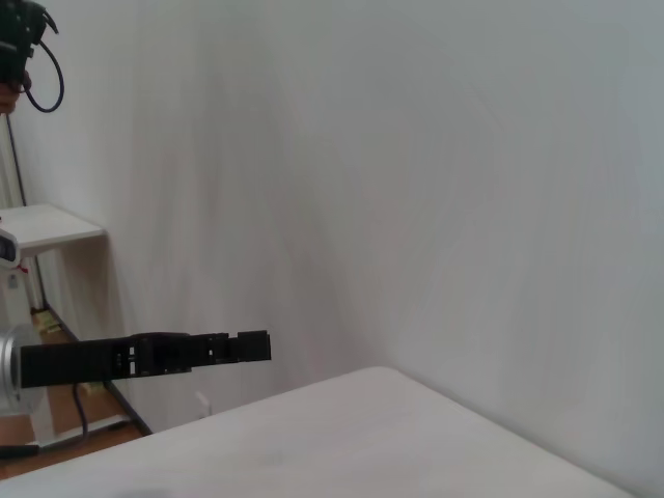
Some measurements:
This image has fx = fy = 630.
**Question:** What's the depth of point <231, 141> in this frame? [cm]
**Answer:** about 103.5 cm

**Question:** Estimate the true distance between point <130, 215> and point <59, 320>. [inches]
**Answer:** about 43.7 in

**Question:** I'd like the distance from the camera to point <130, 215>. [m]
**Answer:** about 1.529 m

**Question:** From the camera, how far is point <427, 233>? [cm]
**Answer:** about 69.4 cm

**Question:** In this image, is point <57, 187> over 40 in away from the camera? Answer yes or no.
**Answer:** yes

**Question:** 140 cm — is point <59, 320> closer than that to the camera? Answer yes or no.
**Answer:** no

